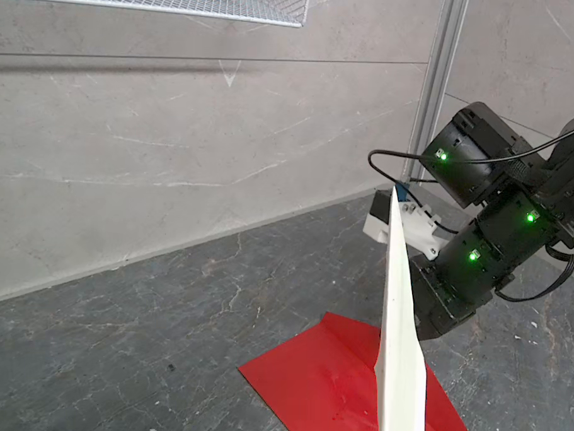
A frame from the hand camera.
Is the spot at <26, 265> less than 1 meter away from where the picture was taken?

Yep

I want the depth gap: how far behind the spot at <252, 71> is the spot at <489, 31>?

Roughly 0.126 meters

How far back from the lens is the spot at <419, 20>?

Roughly 0.751 meters

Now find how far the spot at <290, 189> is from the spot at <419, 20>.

Roughly 0.374 meters

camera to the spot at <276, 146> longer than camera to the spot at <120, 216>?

Yep

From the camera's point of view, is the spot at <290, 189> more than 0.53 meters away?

Yep

